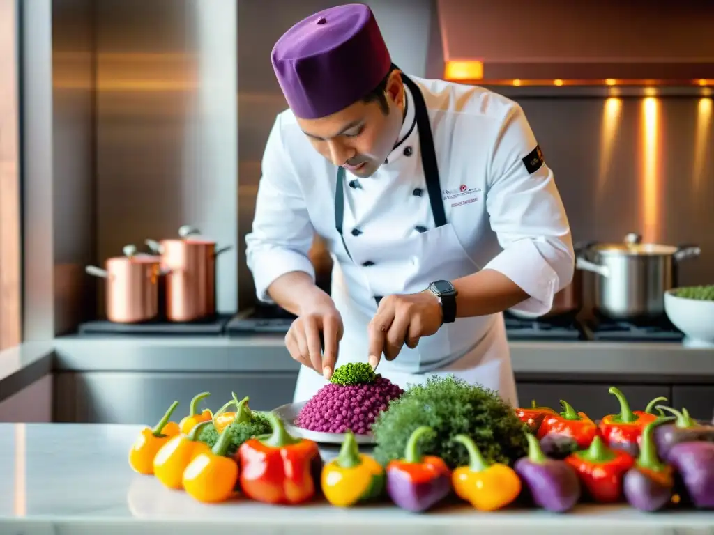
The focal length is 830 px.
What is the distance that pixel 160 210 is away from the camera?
3.15 meters

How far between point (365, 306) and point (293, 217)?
0.31 metres

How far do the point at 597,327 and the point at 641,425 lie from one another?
5.13ft

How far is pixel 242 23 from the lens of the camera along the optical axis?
3072mm

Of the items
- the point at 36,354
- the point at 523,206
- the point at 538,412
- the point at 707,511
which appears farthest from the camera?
the point at 36,354

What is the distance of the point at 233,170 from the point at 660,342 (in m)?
1.62

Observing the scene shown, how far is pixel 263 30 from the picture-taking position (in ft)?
10.1

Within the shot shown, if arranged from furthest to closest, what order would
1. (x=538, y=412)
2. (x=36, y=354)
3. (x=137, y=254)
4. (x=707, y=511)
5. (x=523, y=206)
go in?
(x=137, y=254) → (x=36, y=354) → (x=523, y=206) → (x=538, y=412) → (x=707, y=511)

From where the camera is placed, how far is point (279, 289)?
6.06 ft

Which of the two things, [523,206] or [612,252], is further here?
[612,252]

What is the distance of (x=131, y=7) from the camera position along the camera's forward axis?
122 inches

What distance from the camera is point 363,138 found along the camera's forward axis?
1485 millimetres

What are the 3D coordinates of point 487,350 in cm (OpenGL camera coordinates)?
(33, -21, -213)

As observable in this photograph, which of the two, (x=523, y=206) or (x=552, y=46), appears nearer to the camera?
(x=523, y=206)

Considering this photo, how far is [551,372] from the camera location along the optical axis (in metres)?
2.53

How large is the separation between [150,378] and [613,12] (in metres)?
1.89

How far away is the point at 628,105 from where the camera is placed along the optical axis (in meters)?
3.10

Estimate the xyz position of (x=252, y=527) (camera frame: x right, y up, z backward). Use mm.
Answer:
(-129, -323, -1027)

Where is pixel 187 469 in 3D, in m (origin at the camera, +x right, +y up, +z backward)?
(-0.22, -0.27, -1.10)

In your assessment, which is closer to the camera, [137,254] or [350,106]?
[350,106]

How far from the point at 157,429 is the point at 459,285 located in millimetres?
659

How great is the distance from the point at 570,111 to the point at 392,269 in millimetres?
1442

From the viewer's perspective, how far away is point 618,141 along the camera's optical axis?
10.2ft
